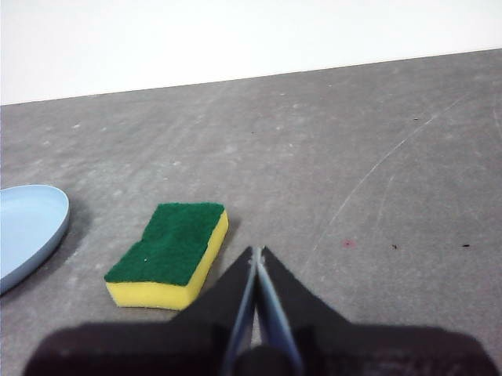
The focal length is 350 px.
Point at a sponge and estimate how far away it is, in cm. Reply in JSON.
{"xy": [161, 273], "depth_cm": 26.4}
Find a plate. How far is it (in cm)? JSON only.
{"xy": [34, 211], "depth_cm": 42.0}
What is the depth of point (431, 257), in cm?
27.7
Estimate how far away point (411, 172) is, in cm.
37.4
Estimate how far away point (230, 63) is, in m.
0.755
